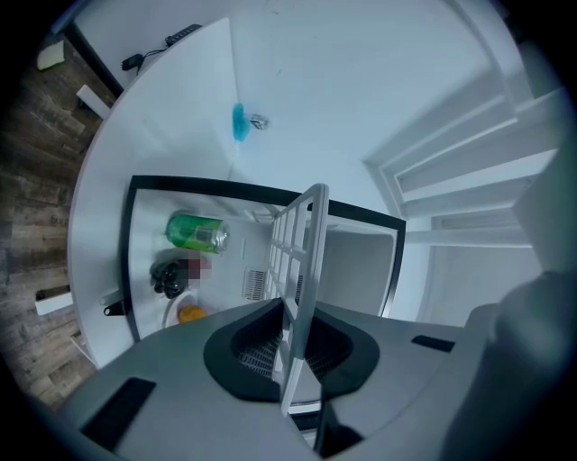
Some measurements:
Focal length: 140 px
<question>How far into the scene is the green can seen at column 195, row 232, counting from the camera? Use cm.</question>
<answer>21</answer>
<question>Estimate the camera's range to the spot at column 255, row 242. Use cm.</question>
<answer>37</answer>
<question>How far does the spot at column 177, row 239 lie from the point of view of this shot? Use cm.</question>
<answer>21</answer>
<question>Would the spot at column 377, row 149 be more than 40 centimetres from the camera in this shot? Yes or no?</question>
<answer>yes</answer>
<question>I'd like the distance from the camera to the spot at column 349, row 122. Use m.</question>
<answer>0.54</answer>
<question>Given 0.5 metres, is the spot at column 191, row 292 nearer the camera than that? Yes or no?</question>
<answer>yes</answer>
